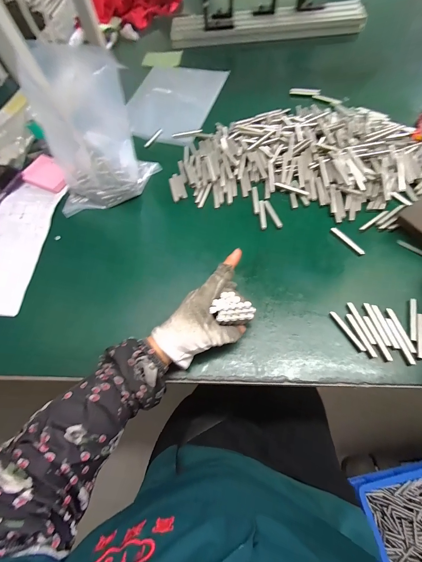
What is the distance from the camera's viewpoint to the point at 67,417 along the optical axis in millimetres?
253

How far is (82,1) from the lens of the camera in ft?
1.935

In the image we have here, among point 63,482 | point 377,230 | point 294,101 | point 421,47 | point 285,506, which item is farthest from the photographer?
point 421,47

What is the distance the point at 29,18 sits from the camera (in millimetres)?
657

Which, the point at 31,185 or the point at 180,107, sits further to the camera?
the point at 180,107

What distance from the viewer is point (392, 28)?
72.8cm

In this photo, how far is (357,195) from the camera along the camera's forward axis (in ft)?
1.395

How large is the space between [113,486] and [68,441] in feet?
1.455

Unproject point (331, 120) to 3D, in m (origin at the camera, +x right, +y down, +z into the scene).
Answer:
(0.227, -0.303, 0.491)

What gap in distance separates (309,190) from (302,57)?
58.5cm

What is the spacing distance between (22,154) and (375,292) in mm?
706

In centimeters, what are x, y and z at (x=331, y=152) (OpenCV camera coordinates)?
(20.8, -22.2, 45.2)

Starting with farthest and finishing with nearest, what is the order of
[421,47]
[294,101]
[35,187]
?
[421,47] > [294,101] > [35,187]

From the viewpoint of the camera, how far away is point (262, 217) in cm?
42.5

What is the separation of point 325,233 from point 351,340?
0.550ft

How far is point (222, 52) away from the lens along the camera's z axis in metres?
0.733

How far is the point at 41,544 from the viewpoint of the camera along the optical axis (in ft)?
0.650

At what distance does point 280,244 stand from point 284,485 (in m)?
0.341

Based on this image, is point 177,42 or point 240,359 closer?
point 240,359

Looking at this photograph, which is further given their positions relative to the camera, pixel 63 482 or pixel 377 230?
pixel 377 230

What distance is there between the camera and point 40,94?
1.186 feet

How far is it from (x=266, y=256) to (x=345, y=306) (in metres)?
0.129

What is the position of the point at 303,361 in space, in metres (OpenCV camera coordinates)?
(0.115, 0.100, 0.324)
